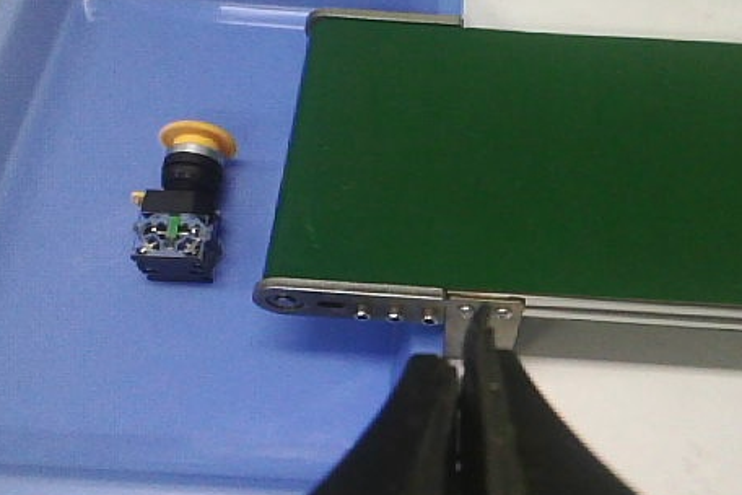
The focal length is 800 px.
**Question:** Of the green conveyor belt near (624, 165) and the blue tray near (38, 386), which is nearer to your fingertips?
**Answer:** The green conveyor belt

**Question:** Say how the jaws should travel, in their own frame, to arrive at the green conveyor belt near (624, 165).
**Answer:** 7.9 cm to the right; 3.3 cm down; 25.9 cm forward

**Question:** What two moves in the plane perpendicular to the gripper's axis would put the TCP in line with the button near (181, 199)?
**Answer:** 13.1 cm to the left; 5.4 cm down

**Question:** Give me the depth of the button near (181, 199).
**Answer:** 38.9 cm

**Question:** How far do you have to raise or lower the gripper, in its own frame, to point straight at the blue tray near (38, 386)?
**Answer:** 12.8 cm down

